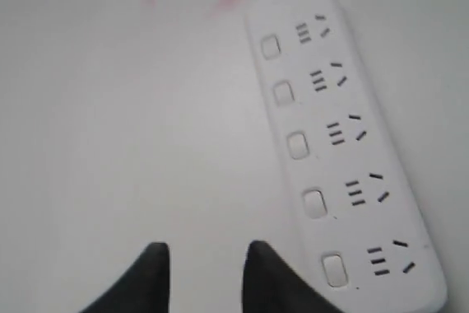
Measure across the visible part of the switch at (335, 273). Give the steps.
Actual span ≈ 1.8 cm
Opposite edges: (330, 256), (339, 287)
Apparent span = √((339 - 330)² + (287 - 256)²) = 32 px
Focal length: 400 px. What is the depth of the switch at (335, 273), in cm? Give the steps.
Distance from the camera = focal length × actual span / apparent span = 400 × 1.8 / 32 = 22.5 cm
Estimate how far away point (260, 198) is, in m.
0.311
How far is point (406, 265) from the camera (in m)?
0.224
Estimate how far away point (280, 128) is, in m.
0.289
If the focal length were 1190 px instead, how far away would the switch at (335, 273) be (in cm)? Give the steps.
Distance from the camera = focal length × actual span / apparent span = 1190 × 1.8 / 32 = 66.9 cm
